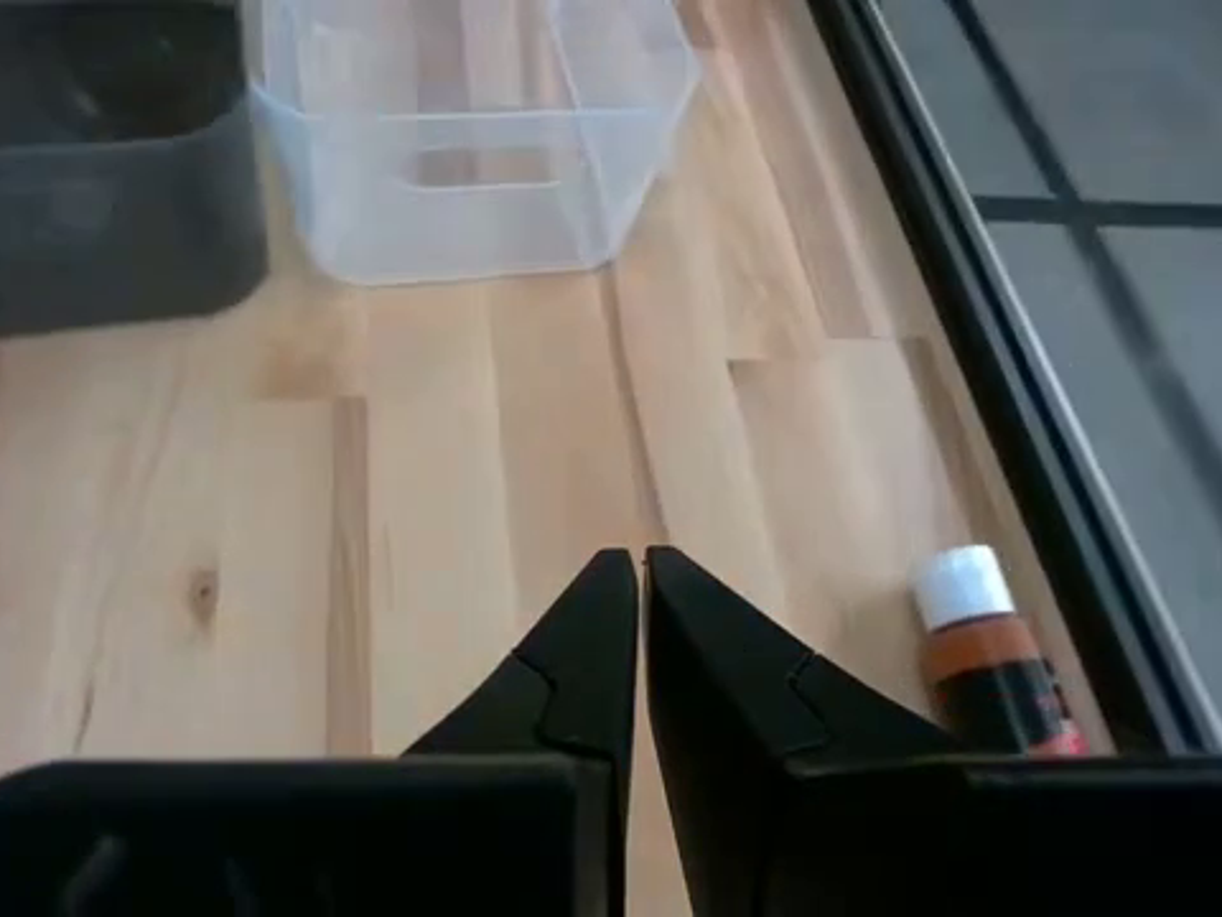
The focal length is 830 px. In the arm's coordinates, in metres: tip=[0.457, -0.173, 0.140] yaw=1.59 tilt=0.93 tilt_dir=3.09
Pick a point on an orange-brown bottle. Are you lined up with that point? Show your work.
Orange-brown bottle: pixel (983, 655)
Where the gripper would land, going straight down: (561, 793)
Offset right in the image ≈ 0.120 m
Offset up in the image ≈ 0.035 m
Image right, in the arm's axes = (cos(yaw), sin(yaw)) = (cos(1.59), sin(1.59)) = (-0.019, 1.000)
Image up, in the arm's axes = (-sin(yaw), cos(yaw)) = (-1.000, -0.019)
Move = offset right * image right + offset up * image up = 0.120 * (-0.019, 1.000) + 0.035 * (-1.000, -0.019) = (-0.037, 0.119) m
New position = tip + move = (0.457, -0.173) + (-0.037, 0.119) = (0.420, -0.054) m
Length of the move = sqrt((-0.037)^2 + 0.119^2) = 0.125 m
Lined up (within 0.02 m)? 0.125 >= 0.02, so no
